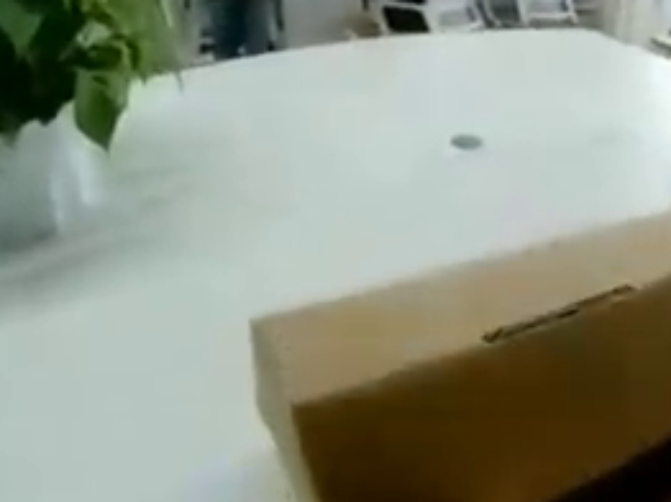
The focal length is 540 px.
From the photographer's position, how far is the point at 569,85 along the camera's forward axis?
792 millimetres

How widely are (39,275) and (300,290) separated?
0.262m

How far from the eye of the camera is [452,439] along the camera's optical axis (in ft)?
0.307

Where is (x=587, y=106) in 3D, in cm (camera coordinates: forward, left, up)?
(70.9, -36.1, 21.8)

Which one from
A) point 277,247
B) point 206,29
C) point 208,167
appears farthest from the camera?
point 206,29

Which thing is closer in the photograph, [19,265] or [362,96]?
[19,265]

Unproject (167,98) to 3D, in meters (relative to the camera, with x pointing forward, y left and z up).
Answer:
(0.862, 0.287, 0.258)

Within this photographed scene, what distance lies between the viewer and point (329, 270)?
422 mm

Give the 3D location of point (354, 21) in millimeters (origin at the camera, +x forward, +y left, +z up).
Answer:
(3010, -85, 1360)

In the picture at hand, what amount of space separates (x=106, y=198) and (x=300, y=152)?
23.0 cm

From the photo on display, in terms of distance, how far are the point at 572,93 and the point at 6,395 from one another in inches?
32.20

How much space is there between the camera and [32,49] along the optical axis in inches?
15.54

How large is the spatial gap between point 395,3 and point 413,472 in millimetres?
2819

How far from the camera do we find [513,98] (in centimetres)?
73.5

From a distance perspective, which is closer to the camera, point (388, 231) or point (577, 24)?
point (388, 231)

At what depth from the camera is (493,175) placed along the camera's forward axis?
21.14 inches

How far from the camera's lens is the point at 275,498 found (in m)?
0.261

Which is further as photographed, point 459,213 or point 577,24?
point 577,24

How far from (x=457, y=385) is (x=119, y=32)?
541mm

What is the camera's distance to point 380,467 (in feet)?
0.303

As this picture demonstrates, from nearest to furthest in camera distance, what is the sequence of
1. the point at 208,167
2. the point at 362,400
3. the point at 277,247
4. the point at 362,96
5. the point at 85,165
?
the point at 362,400 < the point at 277,247 < the point at 85,165 < the point at 208,167 < the point at 362,96

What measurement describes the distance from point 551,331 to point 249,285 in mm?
337

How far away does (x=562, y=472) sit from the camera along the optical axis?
10.0 cm
